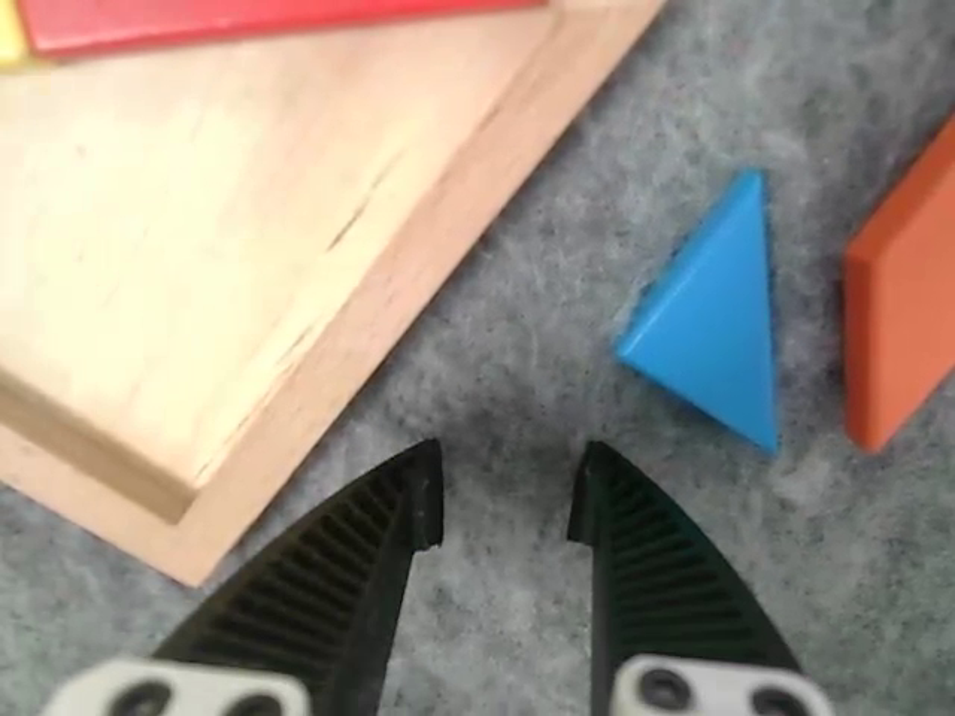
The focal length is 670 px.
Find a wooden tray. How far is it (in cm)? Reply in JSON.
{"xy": [233, 220], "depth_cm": 10.4}
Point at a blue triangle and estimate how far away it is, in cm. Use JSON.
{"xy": [697, 336], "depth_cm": 10.6}
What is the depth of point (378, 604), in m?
0.089
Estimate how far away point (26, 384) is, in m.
0.111
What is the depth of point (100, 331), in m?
0.108
